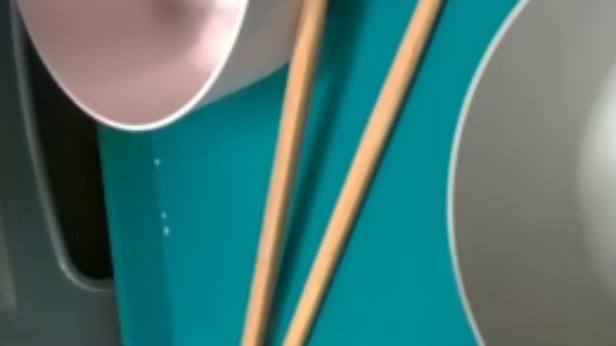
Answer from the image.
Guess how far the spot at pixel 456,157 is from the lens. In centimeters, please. 15.3
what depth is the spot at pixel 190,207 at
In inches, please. 11.7
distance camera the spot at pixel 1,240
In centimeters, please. 29.2
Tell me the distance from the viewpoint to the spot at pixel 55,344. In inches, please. 12.0
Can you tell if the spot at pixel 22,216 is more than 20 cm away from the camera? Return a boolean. True
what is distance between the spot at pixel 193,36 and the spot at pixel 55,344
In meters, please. 0.135
